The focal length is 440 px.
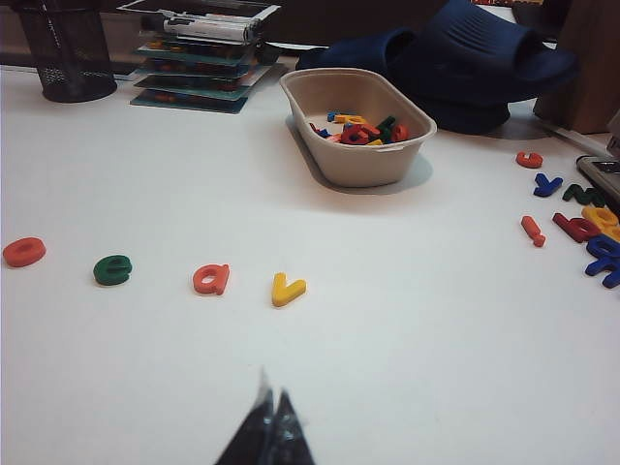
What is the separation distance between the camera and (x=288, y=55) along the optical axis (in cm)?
69.0

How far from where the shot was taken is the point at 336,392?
0.23m

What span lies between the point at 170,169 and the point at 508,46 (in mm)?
350

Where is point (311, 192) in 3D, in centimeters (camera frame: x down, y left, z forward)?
(-3.4, 0.4, 38.2)

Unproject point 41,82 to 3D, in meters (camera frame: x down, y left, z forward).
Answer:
(-0.175, 0.324, 0.521)

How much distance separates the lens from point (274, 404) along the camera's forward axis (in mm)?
91

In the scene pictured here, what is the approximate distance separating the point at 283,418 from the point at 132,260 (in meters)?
0.25

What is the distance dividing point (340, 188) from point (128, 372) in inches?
8.92

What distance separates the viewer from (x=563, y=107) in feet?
1.61

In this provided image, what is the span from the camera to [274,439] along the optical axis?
8.1 cm

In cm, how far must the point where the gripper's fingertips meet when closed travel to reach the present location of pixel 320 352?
15.8

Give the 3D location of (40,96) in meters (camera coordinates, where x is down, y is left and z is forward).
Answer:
(-0.162, 0.330, 0.530)

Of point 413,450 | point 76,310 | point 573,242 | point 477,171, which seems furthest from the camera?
point 477,171

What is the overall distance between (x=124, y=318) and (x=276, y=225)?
0.13 m

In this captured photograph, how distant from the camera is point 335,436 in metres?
0.21

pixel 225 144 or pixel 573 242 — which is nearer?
pixel 573 242

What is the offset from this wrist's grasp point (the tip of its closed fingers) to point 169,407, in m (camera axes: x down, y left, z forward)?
(0.050, 0.064, 0.124)

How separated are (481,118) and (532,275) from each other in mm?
227

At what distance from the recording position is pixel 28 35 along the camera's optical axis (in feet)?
1.58

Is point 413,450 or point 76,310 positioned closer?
point 413,450

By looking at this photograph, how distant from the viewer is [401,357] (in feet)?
0.82

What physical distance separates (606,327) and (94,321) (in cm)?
31.0

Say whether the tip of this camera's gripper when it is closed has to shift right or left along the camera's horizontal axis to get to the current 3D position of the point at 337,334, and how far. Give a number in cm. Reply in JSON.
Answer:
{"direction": "right", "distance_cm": 2.2}

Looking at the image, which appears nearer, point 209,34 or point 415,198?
point 415,198

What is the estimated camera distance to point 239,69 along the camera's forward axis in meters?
0.53

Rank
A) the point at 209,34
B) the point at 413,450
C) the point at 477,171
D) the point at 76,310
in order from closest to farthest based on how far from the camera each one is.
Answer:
the point at 413,450 → the point at 76,310 → the point at 477,171 → the point at 209,34

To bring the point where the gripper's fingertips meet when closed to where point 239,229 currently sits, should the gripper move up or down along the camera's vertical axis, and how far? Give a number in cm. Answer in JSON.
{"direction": "up", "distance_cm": 3.9}
